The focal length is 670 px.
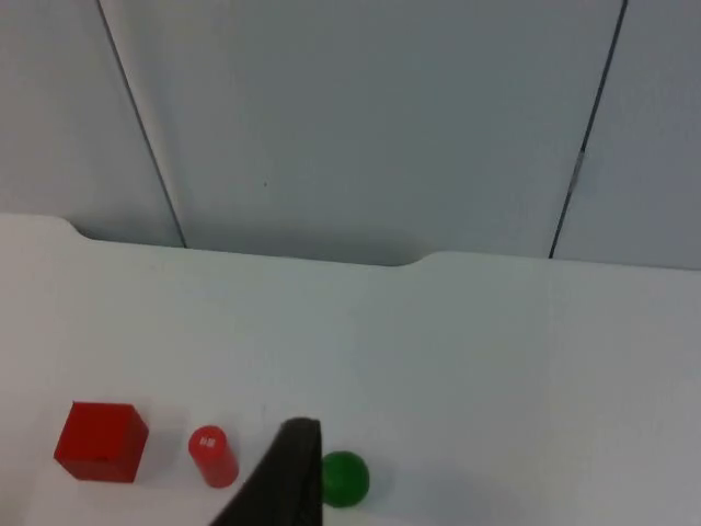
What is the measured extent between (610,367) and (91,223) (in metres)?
0.566

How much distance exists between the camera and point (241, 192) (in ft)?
2.231

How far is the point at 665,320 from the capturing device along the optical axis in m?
0.642

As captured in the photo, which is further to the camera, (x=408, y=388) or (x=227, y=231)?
(x=227, y=231)

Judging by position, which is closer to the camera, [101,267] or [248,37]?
[248,37]

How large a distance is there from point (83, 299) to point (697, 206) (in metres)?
0.595

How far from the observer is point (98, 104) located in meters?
0.614

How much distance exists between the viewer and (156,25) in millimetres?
538

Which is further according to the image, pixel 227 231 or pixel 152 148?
pixel 227 231

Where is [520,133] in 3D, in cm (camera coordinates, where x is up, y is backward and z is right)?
(12.6, -57.0, 14.6)

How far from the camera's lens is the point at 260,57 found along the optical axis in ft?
1.796

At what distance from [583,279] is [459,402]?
0.196 metres

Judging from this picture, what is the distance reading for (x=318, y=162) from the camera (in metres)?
0.632

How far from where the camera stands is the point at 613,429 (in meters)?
0.573

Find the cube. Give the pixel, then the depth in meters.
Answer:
(102,442), 0.525 meters

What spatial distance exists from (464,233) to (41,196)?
0.458 m

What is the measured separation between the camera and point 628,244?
2.174ft

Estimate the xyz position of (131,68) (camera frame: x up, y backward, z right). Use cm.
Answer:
(18.2, -57.5, -18.6)
